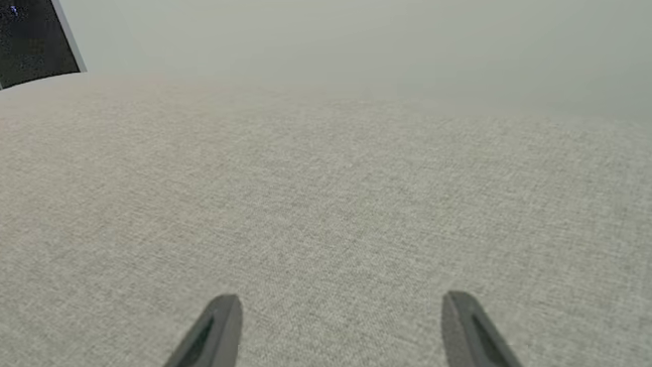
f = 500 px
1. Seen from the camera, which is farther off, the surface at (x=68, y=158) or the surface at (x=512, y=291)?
The surface at (x=68, y=158)
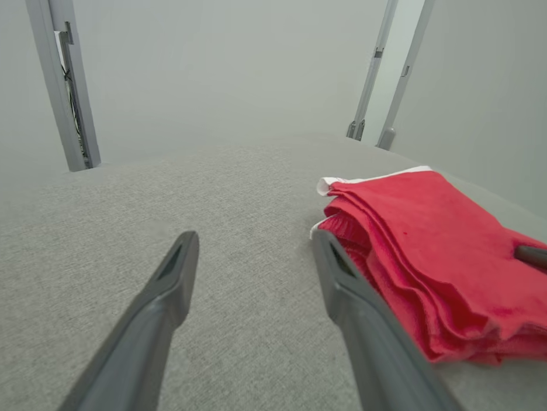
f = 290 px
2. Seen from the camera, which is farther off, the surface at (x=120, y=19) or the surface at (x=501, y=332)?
The surface at (x=120, y=19)
